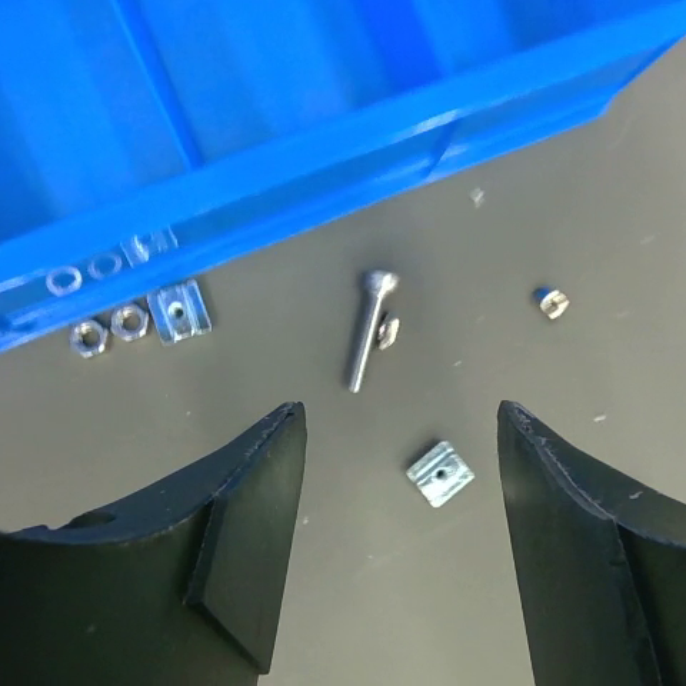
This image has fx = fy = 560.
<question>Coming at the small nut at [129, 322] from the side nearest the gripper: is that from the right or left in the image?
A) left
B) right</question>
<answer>B)</answer>
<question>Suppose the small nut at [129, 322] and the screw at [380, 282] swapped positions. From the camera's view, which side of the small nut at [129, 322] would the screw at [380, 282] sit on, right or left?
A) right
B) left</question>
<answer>B)</answer>
